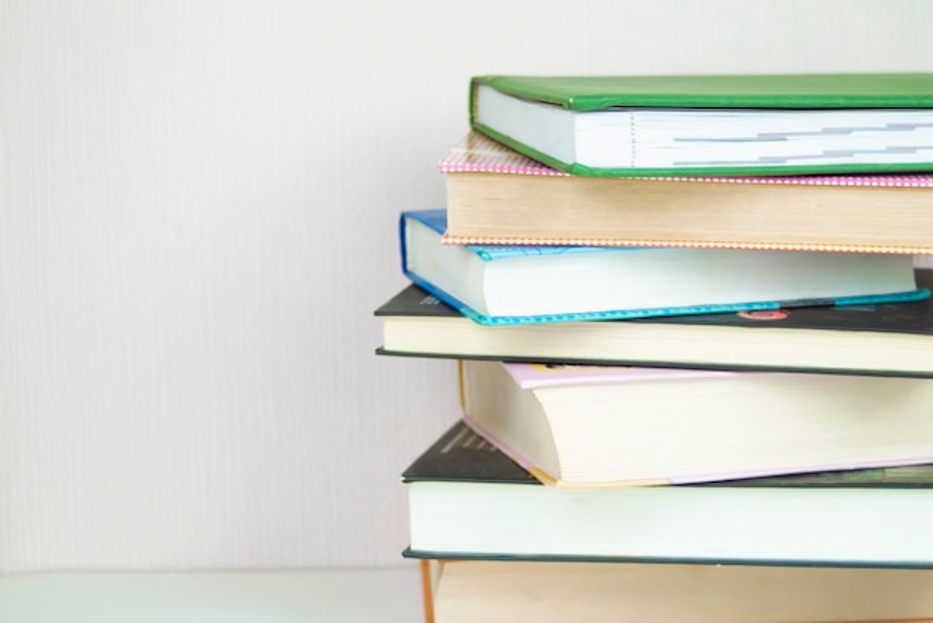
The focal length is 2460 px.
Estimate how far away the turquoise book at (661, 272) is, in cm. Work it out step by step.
Opposite edges: (398, 245), (927, 295)
True size ≈ 18.1 cm
Size in the image = √((927 - 398)² + (295 - 245)²) = 531 px
Distance from the camera = focal length · true size / size in the image = 2460 · 18.1 / 531 = 83.9 cm
